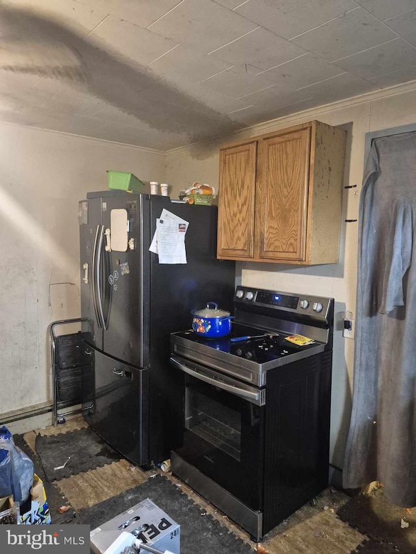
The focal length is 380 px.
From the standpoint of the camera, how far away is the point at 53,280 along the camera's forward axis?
3.17 metres

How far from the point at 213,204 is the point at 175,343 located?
1.29 meters

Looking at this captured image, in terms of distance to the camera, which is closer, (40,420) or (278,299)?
(278,299)

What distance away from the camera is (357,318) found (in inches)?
87.4

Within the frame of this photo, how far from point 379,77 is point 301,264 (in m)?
1.02

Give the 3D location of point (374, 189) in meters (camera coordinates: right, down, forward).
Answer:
(0.93, -0.49, 2.15)

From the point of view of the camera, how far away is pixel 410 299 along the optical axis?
1999 mm

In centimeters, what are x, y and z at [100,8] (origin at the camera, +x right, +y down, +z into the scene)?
(-39, -97, 138)

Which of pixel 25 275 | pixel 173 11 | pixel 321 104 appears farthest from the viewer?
pixel 25 275

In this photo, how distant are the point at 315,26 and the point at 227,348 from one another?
61.5 inches

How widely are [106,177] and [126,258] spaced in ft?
4.08

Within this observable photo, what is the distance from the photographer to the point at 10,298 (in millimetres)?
2973

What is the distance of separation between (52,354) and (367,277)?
2.47 meters

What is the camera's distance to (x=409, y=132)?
2.00 metres

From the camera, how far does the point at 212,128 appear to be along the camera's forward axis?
9.40 feet

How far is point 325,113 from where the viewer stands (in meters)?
2.38

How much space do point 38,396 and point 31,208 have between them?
1.53 m

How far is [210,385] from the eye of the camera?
2.21 metres

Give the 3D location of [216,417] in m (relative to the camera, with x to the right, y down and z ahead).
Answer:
(0.05, 0.83, 2.26)

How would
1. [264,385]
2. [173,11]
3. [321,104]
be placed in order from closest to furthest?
[173,11] < [264,385] < [321,104]

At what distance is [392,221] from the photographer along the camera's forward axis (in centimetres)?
205

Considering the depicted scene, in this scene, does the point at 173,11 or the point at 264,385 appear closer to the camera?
the point at 173,11

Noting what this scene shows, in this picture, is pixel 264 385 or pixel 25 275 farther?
pixel 25 275
